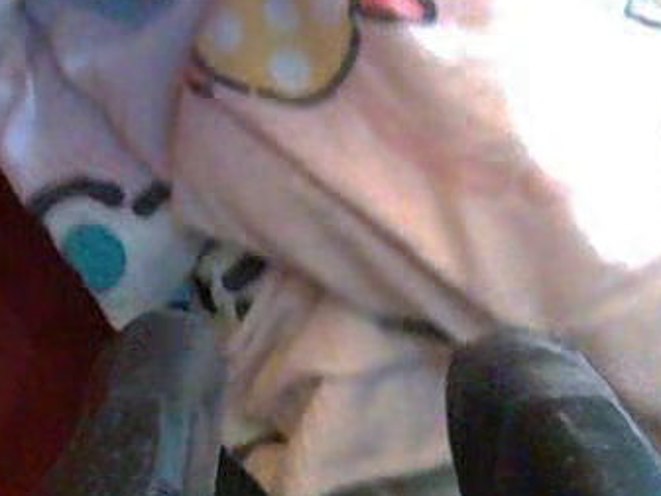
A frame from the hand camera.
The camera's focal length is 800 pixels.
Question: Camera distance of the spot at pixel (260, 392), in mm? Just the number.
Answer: 297

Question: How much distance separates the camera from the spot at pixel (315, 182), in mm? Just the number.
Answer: 246

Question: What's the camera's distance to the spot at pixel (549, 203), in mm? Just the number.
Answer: 224

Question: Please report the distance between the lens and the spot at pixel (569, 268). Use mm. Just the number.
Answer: 224

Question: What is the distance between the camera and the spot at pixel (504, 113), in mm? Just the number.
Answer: 231

